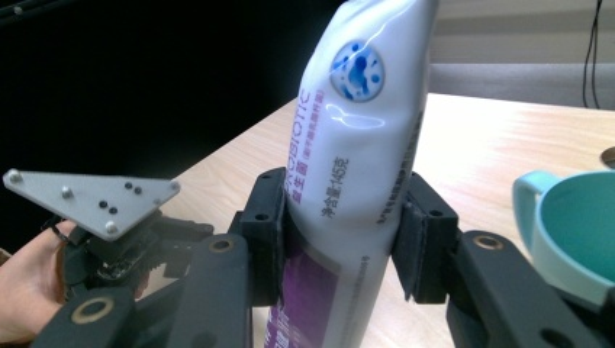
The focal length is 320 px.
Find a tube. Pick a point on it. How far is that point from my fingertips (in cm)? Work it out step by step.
Where the fingertips would meet: at (331, 192), depth ~ 11.2 cm
Tube: at (361, 97), depth ~ 6.6 cm
Ahead = object depth - fingertip depth = 6.6 - 11.2 = -4.6 cm
Right of the fingertips ~ 0.3 cm
Down from the fingertips ~ -2.2 cm
Distance = sqrt(ahead**2 + right**2 + down**2) = sqrt((-4.6)**2 + 0.3**2 + (-2.2)**2) = 5.1 cm
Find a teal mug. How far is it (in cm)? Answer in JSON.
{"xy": [564, 206], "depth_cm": 19.5}
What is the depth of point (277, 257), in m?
0.074
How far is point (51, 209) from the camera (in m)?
0.178
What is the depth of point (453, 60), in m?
1.507
